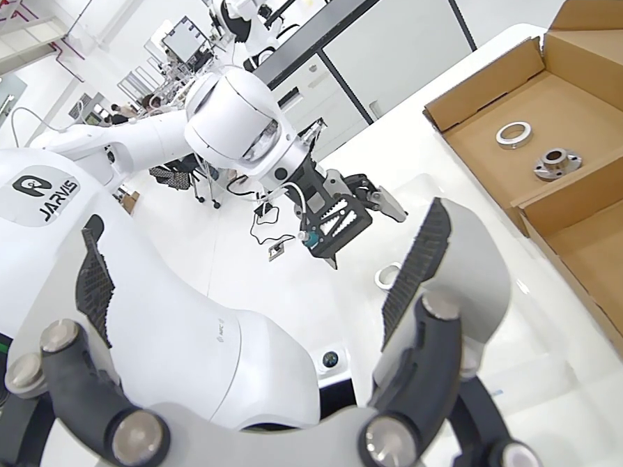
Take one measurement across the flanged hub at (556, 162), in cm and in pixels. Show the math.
Physical size: about 5.9 cm
Edge pixels: (534, 173), (576, 153)
Size in pixels = sqrt((576 - 534)^2 + (173 - 153)^2) = 47 px
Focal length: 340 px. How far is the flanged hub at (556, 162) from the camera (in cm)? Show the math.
Depth = focal length * physical size / size in pixels = 340 * 5.9 / 47 = 42.7 cm
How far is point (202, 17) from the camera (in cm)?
493.9
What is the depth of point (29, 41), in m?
4.94
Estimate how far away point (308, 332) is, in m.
1.59
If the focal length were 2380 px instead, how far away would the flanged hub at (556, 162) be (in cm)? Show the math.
Depth = focal length * physical size / size in pixels = 2380 * 5.9 / 47 = 298.8 cm
